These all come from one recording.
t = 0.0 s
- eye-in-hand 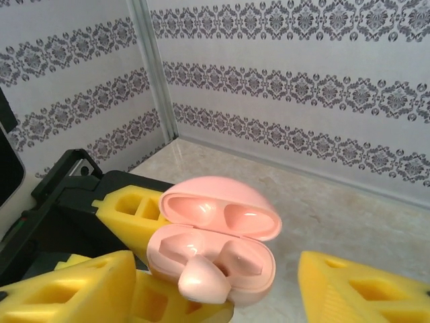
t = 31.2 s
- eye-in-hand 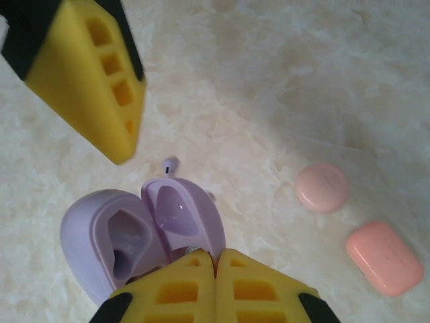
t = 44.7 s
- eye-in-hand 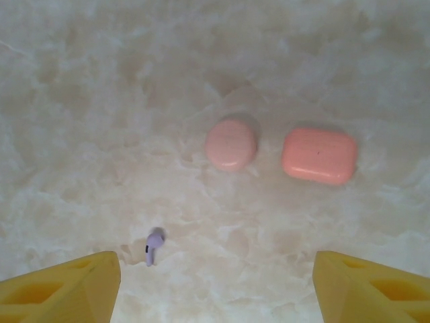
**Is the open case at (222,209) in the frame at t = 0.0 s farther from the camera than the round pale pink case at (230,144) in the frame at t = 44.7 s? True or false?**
False

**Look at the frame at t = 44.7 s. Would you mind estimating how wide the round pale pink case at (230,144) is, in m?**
0.050 meters

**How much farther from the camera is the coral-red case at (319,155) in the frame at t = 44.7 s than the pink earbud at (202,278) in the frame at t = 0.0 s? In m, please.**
0.140 meters

